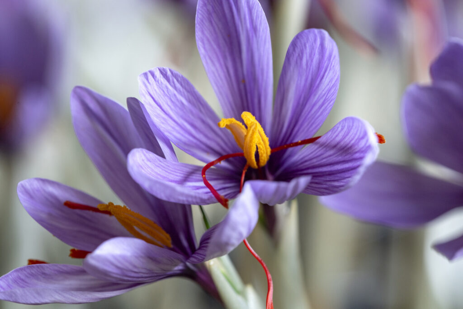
Measured end to end, the purple petal located at (x=111, y=160) is approximately 3.6 centimeters.
